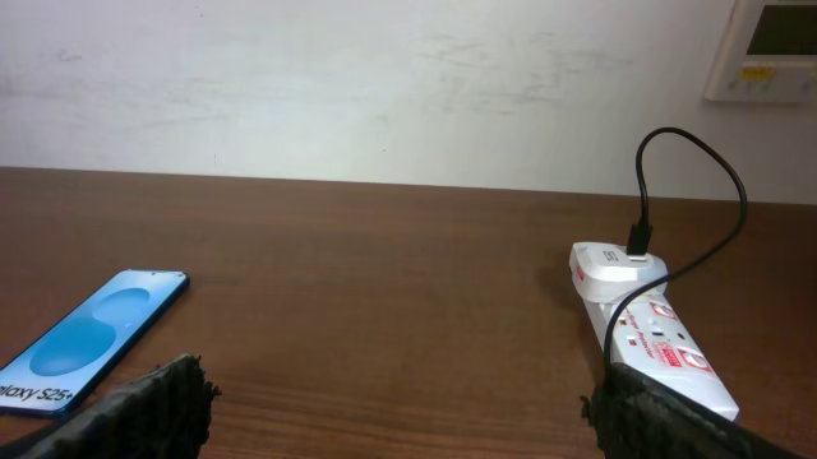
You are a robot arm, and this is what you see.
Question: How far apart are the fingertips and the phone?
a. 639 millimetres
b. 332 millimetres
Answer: b. 332 millimetres

